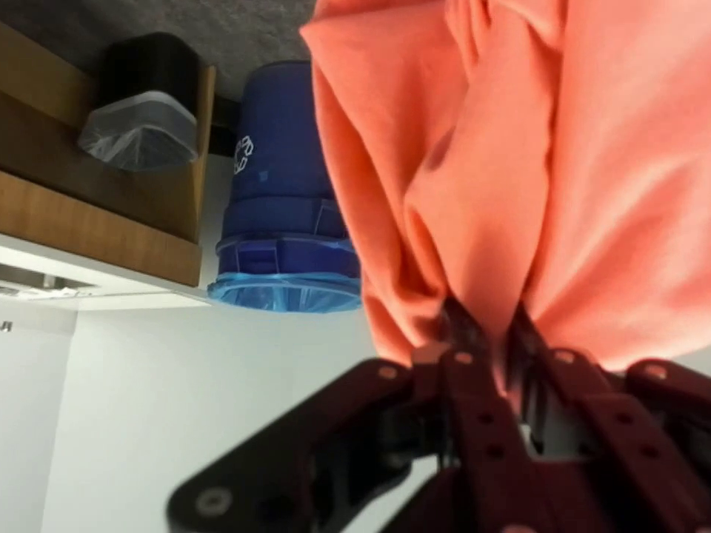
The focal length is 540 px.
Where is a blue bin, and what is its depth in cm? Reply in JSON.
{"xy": [286, 184], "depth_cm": 195.0}
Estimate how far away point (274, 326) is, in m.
2.264
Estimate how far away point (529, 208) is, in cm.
16.2
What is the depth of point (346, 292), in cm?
196.6
